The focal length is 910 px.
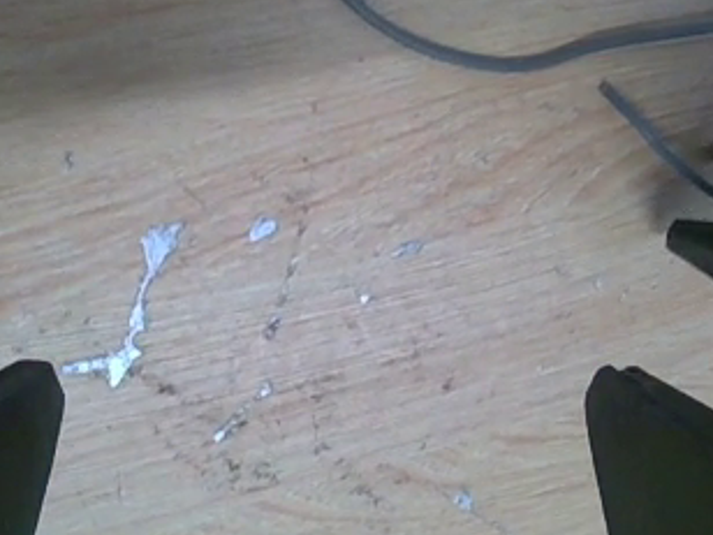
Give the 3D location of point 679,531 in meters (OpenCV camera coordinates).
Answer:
(0.039, 0.032, 0.110)

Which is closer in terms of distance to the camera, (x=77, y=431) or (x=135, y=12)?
(x=135, y=12)

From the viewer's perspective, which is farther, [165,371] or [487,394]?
[487,394]

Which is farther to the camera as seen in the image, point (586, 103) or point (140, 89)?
point (586, 103)

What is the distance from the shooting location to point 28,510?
0.13m

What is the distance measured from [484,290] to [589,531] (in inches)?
4.00

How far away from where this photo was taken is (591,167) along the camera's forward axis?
245 millimetres

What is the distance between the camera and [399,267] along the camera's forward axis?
22.8 centimetres

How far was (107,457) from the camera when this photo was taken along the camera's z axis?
0.685 feet

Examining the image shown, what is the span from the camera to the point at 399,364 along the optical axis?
237 mm

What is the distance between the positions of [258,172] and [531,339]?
9.7 cm

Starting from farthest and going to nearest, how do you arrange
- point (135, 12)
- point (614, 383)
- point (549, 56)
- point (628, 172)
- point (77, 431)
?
point (628, 172), point (549, 56), point (77, 431), point (135, 12), point (614, 383)

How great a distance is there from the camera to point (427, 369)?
0.795 feet

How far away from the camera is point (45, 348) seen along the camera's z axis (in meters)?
0.19

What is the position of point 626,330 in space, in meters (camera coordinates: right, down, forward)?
(0.079, 0.018, 0.270)

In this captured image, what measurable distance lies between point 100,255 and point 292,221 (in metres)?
0.04

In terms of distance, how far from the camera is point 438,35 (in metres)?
0.21

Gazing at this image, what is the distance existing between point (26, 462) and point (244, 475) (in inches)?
3.95

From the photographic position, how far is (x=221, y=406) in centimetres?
21.8

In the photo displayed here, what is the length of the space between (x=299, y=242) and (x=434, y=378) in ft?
0.19

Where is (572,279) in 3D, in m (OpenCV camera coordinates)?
(0.060, 0.003, 0.254)

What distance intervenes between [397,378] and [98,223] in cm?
9.0

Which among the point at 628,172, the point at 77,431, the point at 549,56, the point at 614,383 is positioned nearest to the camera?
the point at 614,383
